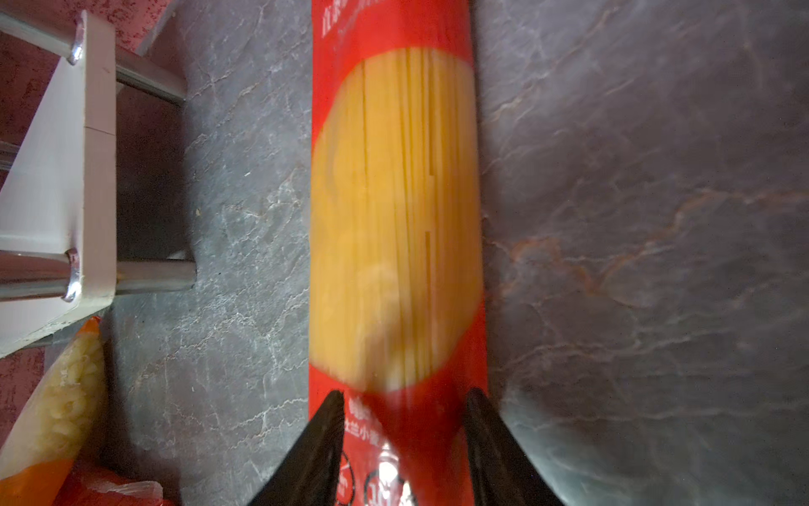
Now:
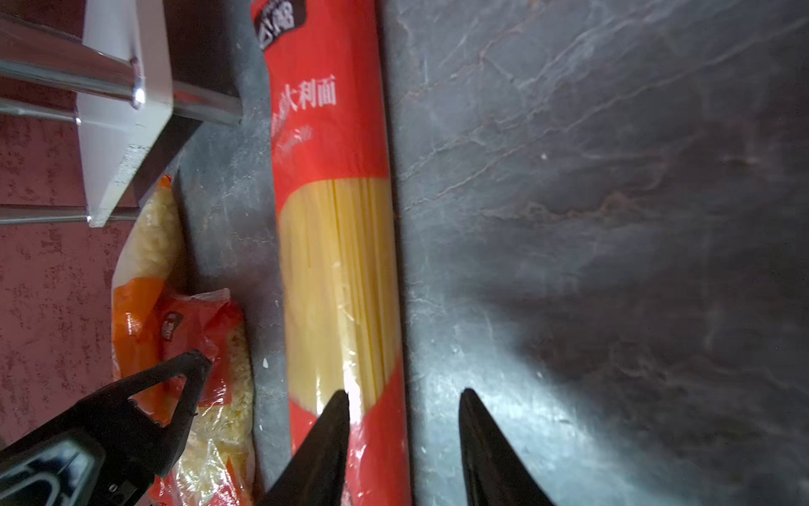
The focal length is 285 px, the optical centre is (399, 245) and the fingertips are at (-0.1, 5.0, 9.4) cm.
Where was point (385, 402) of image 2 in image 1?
out of view
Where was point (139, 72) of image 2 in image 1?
[77, 266]
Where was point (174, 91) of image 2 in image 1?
[117, 276]
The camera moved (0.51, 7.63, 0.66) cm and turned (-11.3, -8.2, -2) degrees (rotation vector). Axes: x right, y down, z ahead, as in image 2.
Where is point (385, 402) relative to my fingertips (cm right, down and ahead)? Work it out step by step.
In image 1: out of view, so can't triangulate
Depth: about 13.0 cm
Right of the camera: about -0.6 cm
Down from the camera: about 6.7 cm
From the fingertips = (right, down, depth) - fingertips = (-0.6, 6.7, 13.0) - (-0.1, 5.0, 9.4) = (-0.5, 1.7, 3.6) cm
Is that point where the fingertips would close? no
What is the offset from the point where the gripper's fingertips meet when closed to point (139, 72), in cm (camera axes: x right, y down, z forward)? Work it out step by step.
In image 1: (77, 266)
Lens distortion: small, but non-square pixels can throw off triangulation
Depth: about 18.4 cm
Right of the camera: about -16.8 cm
Down from the camera: about -10.5 cm
From the fingertips = (right, down, depth) - fingertips = (-16.8, -10.5, 18.4) - (-0.1, 5.0, 9.4) = (-16.7, -15.5, 9.0) cm
Is that point where the fingertips would close? no
